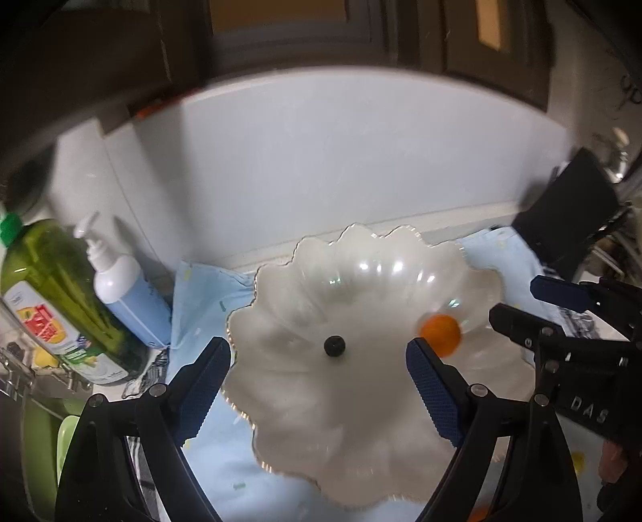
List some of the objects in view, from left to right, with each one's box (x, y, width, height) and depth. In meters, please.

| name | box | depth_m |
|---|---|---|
| blue white pump bottle | [74, 212, 97, 136] | 0.186 |
| white scalloped bowl | [223, 225, 311, 282] | 0.214 |
| orange ball | [419, 314, 42, 44] | 0.213 |

